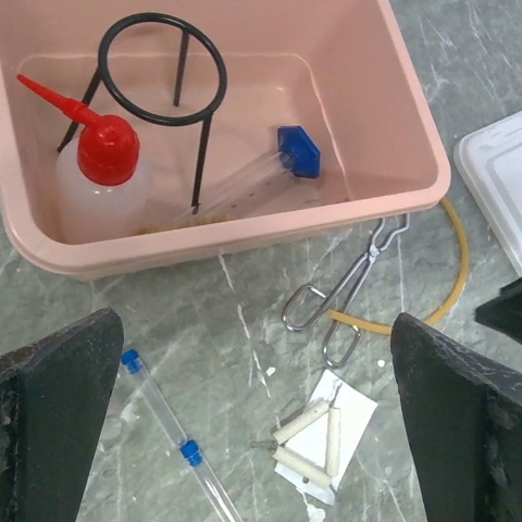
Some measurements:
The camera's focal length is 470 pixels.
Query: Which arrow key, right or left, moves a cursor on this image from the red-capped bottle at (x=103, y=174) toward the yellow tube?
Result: Right
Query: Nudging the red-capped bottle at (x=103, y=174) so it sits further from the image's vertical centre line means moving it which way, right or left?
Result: Left
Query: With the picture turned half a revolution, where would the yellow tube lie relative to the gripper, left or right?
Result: Left
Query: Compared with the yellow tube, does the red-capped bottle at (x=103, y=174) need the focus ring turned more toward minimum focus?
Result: Yes
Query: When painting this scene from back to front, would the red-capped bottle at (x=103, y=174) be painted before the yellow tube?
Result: No
